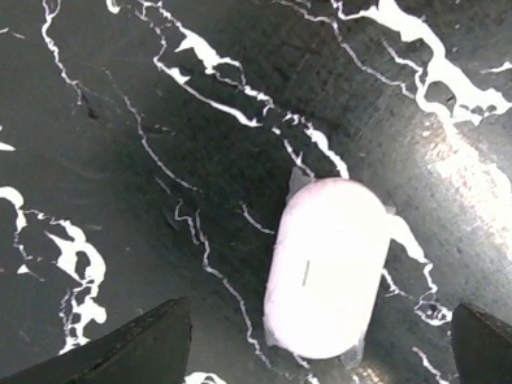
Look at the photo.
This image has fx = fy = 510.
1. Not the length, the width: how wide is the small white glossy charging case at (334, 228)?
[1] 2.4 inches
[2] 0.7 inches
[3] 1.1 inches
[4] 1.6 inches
[4]
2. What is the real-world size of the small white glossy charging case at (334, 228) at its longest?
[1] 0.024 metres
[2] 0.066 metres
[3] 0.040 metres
[2]
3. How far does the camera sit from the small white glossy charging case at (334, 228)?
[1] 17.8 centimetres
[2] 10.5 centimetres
[1]
